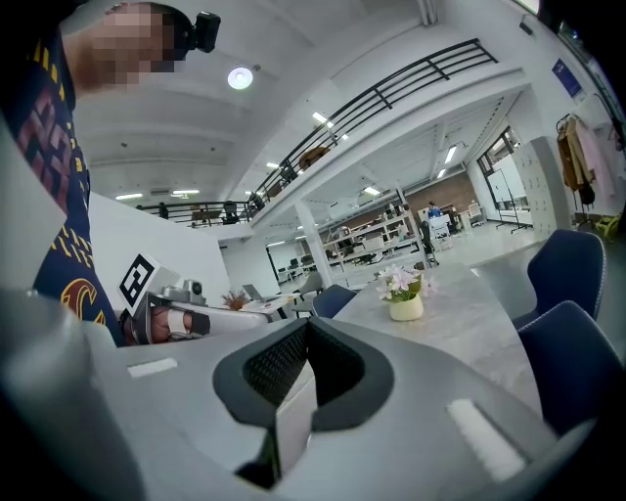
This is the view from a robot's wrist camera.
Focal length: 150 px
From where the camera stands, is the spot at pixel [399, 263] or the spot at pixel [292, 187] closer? the spot at pixel [399, 263]
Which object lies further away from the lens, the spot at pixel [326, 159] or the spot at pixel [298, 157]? the spot at pixel [298, 157]
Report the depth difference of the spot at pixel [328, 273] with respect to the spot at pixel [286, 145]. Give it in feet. about -3.6 feet
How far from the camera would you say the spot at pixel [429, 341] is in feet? about 1.0 feet
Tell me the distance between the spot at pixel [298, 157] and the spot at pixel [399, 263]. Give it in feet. about 12.0 feet
